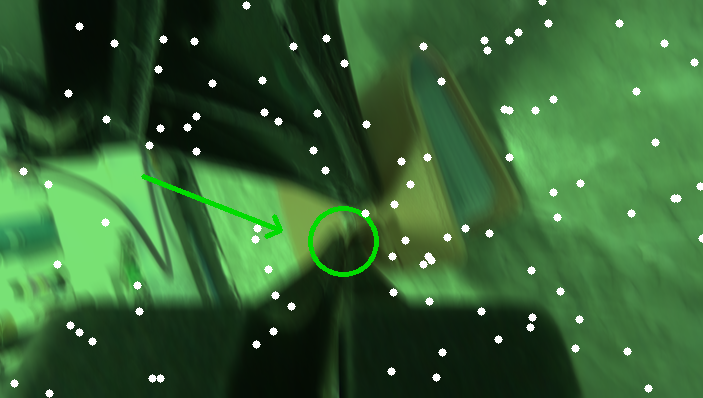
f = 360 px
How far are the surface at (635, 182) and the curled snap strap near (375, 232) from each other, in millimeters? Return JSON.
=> {"value_mm": 84}
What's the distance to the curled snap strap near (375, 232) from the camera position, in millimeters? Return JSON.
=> {"value_mm": 142}
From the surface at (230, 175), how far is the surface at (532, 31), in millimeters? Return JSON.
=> {"value_mm": 266}
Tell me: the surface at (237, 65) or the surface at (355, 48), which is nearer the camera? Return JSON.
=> {"value": "surface at (237, 65)"}
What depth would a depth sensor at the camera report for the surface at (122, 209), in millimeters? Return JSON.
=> {"value_mm": 398}
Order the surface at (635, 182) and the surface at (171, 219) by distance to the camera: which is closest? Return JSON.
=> {"value": "surface at (635, 182)"}
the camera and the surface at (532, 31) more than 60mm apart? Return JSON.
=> {"value": true}
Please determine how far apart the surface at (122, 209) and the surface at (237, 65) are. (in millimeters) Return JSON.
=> {"value_mm": 379}
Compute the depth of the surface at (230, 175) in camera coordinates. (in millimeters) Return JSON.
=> {"value_mm": 316}
